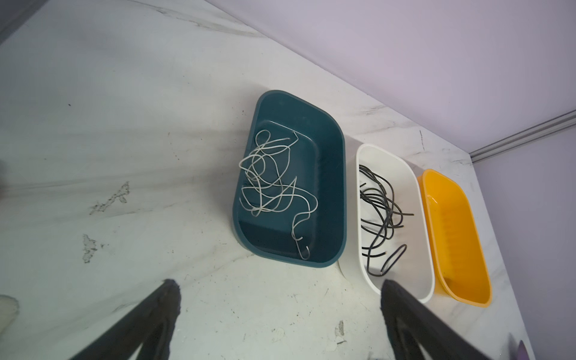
Question: the point at 340,202 further from lens than the point at 520,125
Write 1 for yes and 0 for no.
Answer: 0

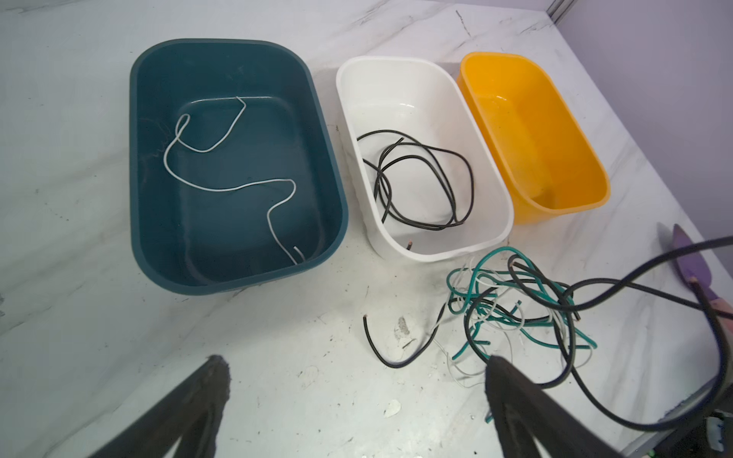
Question: the point at 574,423 further from lens than the point at 271,52
Write 1 for yes and 0 for no.
Answer: 0

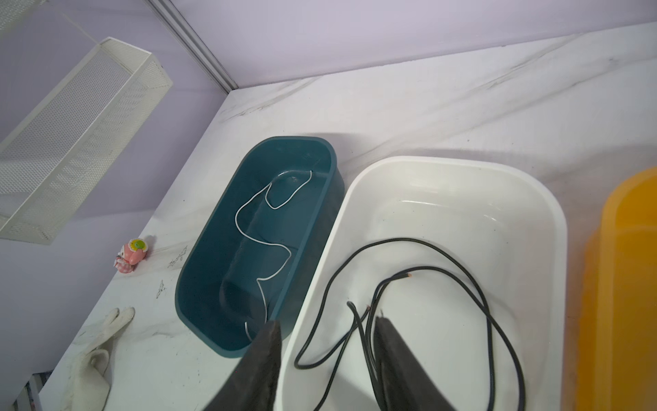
Question: the point at 216,243 further from lens than the point at 305,68
Write 1 for yes and 0 for no.
Answer: 0

